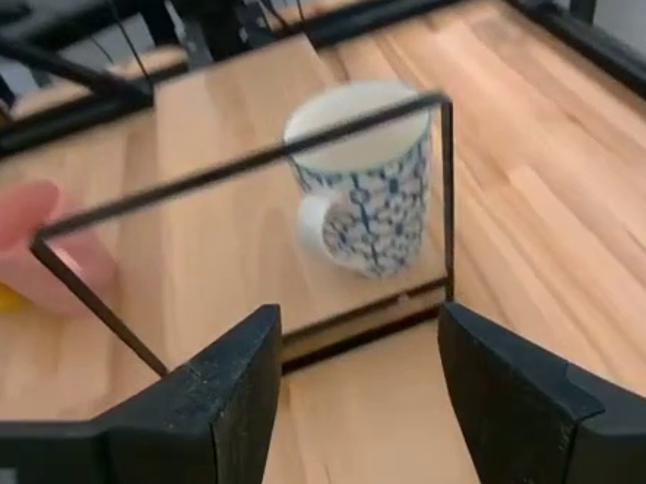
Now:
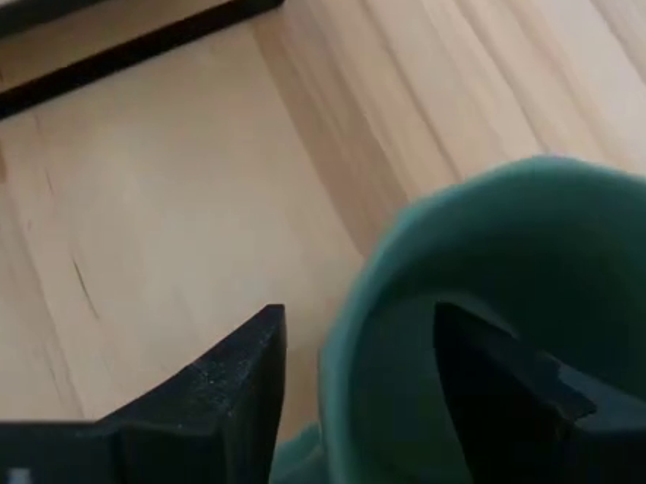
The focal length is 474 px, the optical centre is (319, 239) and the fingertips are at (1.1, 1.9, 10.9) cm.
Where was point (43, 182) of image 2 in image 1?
[310, 409]
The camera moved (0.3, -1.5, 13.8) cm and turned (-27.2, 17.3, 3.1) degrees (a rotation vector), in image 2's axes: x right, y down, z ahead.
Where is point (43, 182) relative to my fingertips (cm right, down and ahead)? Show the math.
Same point in image 1: (310, 409)
Lens distortion: small
Corrected for the turn = (310, 409) rotated by (27.2, -17.3, -3.1) degrees = (166, 182)
Shift in x = 166 - 43 = 123 px
Pixels from centre = 166 - 319 = -153 px
Depth = (focal length * move right - pixels from centre * move ahead) / shift = (474 * 0.3 - (-153) * 13.8) / 123 = (142.2 - (-2111.4)) / 123 = 2253.6 / 123 = 18.3 cm
Right of the camera = (x - centre x) * depth / focal length = (43 - 319) * 18.3 / 474 = -10.7 cm
Down from the camera = (y - centre y) * depth / focal length = (182 - 239) * 18.3 / 474 = -2.2 cm
Offset = (right, down, depth) - fingertips = (-10.7, -2.2, 18.3) - (1.1, 1.9, 10.9) = (-11.8, -4.1, 7.4) cm
Between the fingers? no
